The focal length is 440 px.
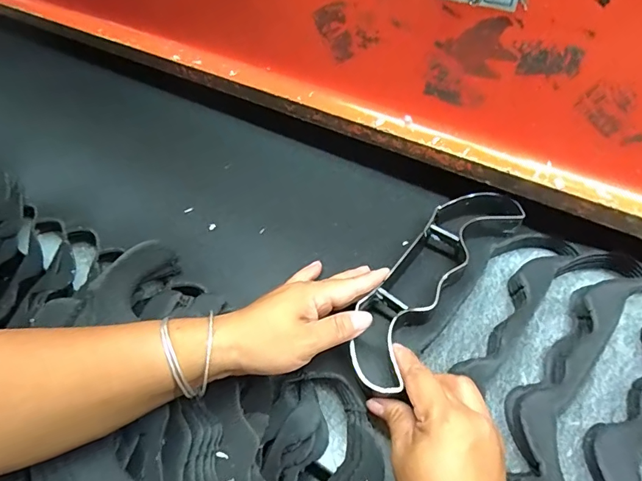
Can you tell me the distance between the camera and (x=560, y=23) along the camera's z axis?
0.306 m

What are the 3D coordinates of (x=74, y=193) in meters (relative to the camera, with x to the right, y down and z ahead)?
(-0.293, -0.056, 0.520)

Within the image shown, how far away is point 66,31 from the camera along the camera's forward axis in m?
0.633

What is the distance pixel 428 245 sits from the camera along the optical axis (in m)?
0.433

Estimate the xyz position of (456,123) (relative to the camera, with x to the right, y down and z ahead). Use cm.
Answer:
(12.9, -11.1, 41.7)

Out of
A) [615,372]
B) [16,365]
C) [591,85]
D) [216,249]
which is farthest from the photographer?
[216,249]

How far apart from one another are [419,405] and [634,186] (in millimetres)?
255

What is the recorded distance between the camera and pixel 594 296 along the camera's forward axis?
378 mm

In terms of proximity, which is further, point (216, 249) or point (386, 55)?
point (216, 249)

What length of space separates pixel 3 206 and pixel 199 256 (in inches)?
10.10

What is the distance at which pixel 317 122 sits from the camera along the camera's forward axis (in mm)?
486

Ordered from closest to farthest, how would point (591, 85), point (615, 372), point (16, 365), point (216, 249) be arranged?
point (16, 365) < point (591, 85) < point (615, 372) < point (216, 249)

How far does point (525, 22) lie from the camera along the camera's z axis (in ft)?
1.042

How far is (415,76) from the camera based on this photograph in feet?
1.325

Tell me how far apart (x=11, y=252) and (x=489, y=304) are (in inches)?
20.57

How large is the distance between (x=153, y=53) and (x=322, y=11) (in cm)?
28.5

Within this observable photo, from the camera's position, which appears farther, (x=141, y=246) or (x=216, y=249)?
(x=216, y=249)

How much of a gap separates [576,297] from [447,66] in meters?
0.236

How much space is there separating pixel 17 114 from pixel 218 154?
333 mm

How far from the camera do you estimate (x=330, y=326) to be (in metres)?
0.340

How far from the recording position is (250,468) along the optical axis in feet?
1.110

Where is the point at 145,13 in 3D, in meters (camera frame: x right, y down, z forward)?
(-0.357, -0.462, 0.890)

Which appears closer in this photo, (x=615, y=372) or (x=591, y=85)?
(x=591, y=85)
